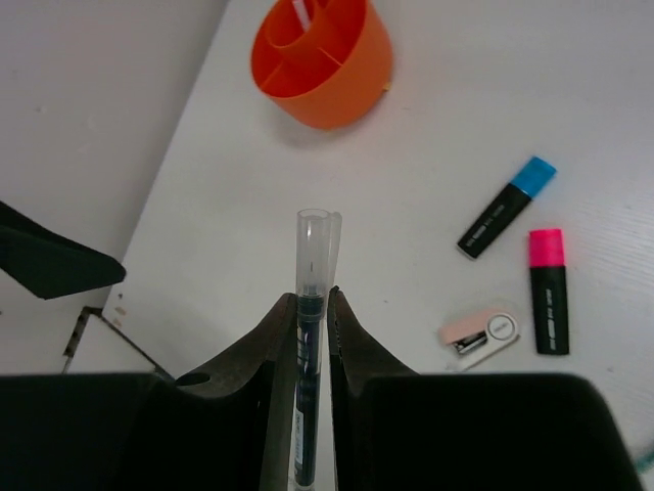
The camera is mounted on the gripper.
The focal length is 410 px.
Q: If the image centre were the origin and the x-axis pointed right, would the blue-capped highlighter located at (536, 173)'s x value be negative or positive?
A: positive
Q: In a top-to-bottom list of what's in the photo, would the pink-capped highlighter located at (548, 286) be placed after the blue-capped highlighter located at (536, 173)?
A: yes
